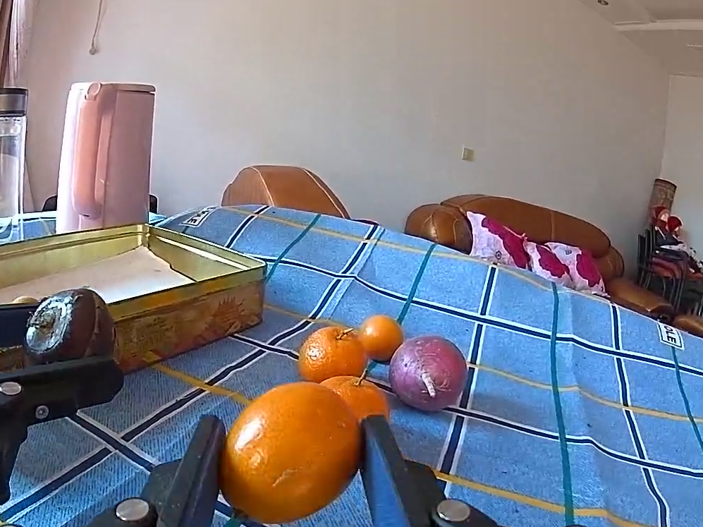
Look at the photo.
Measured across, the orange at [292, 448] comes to 4.0 centimetres.
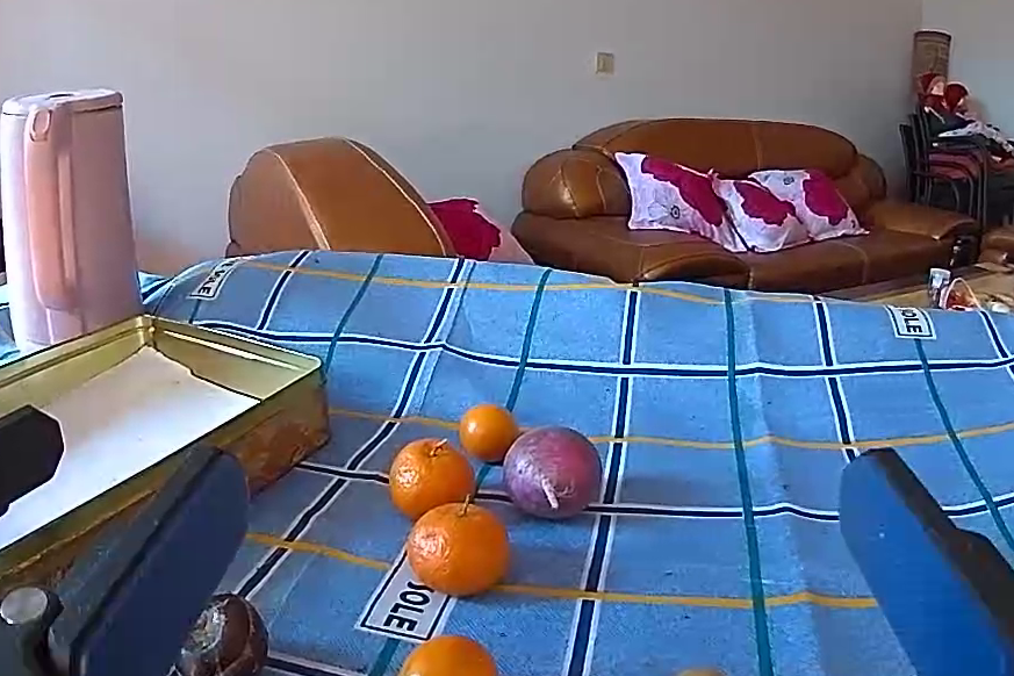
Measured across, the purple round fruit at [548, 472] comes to 5.1 centimetres.
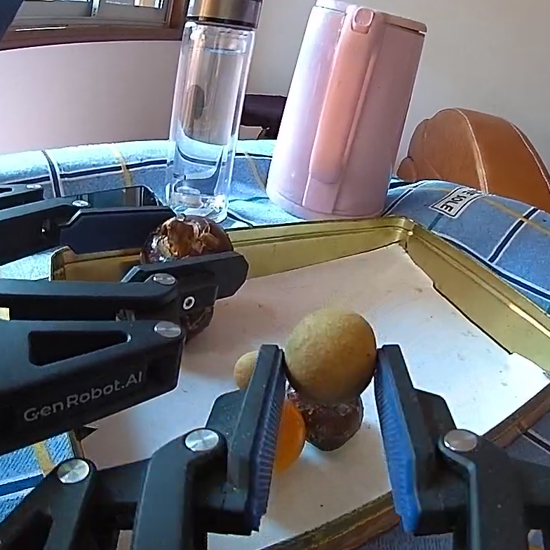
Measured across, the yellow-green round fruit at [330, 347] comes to 2.4 centimetres.
